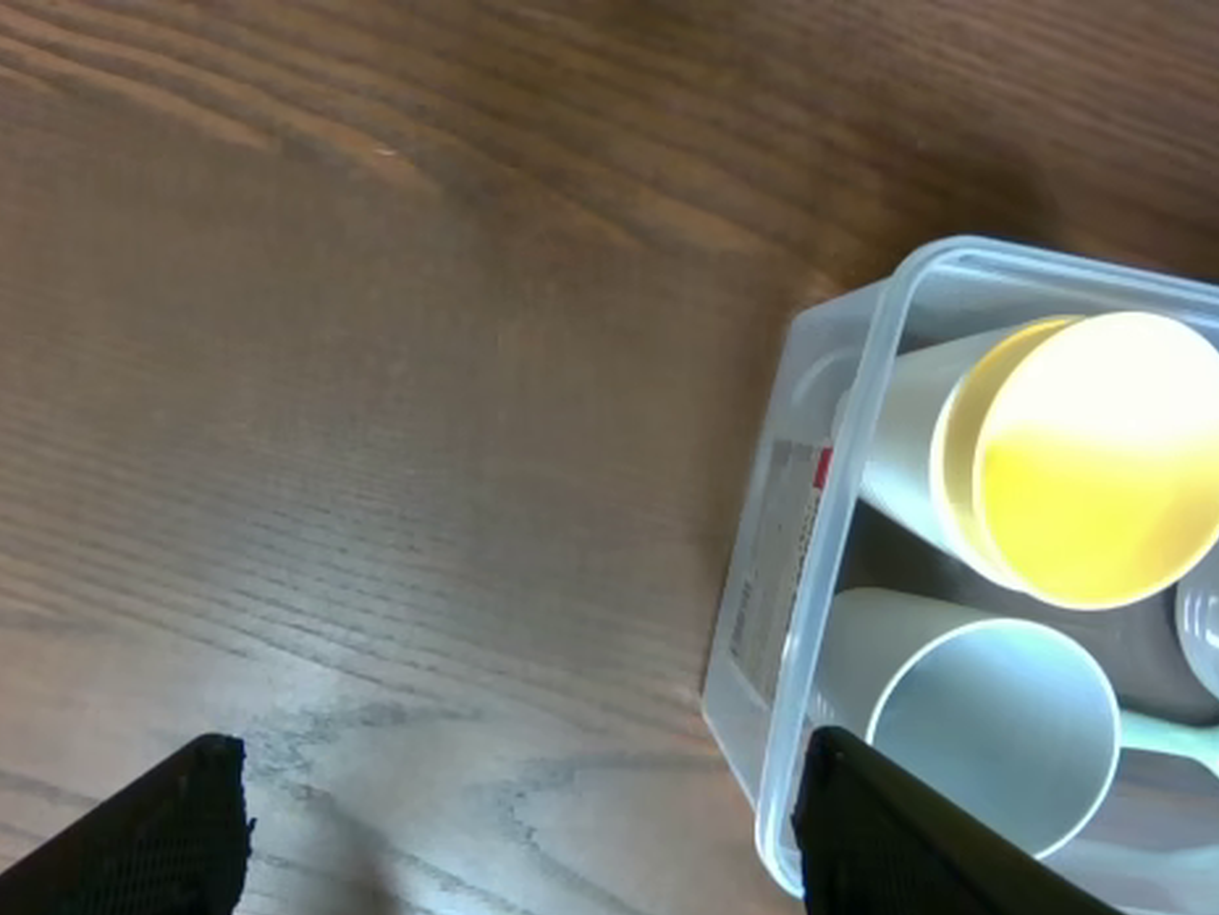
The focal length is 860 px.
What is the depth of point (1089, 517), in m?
0.23
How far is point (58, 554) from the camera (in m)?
0.31
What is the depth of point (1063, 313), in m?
0.24
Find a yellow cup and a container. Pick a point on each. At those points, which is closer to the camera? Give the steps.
Yellow cup: pixel (1094, 447), depth ~ 23.2 cm
Container: pixel (1212, 863), depth ~ 35.5 cm
Comparison: 23.2 < 35.5
Answer: yellow cup
